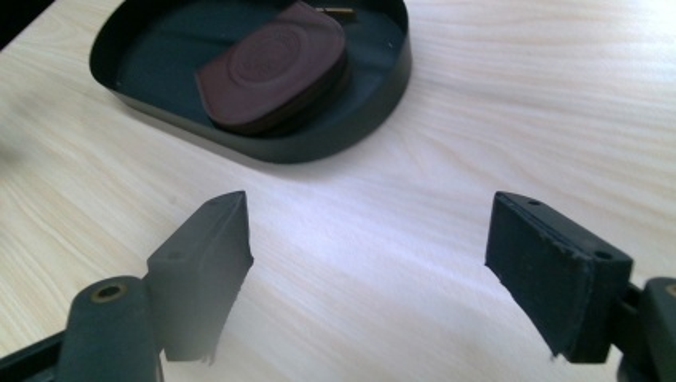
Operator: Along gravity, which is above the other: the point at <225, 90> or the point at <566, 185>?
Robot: The point at <225, 90>
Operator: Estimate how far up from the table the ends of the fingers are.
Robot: 7.9 centimeters
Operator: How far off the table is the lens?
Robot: 18.0 centimeters
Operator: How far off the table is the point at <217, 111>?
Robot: 2.9 centimeters
